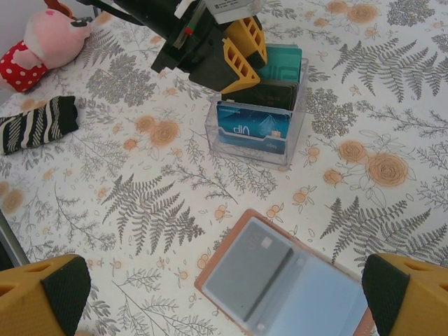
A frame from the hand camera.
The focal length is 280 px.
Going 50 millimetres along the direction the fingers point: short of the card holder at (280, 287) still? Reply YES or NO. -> YES.
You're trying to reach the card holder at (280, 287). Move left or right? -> Right.
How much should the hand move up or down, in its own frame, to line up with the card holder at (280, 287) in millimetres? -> 154 millimetres down.
